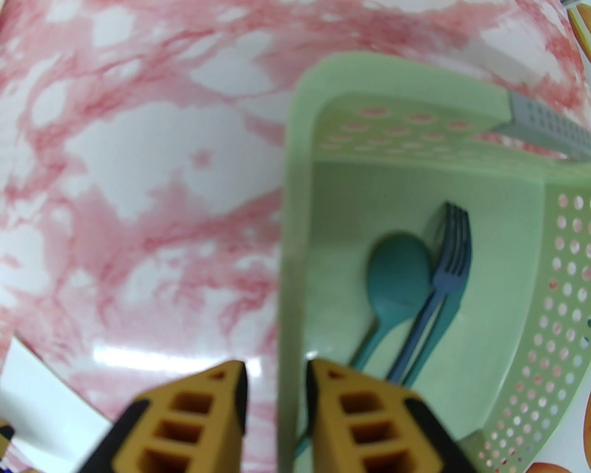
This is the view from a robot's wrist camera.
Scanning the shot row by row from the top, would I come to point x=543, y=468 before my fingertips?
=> No.
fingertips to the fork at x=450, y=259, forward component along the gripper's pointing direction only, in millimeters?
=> 57 mm or so.
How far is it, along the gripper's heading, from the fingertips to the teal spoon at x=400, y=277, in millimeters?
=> Still 52 mm.
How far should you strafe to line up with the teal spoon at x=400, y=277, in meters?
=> I'd say 0.06 m to the right.
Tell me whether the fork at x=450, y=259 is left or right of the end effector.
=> Should be right.
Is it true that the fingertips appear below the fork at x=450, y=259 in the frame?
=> Yes.
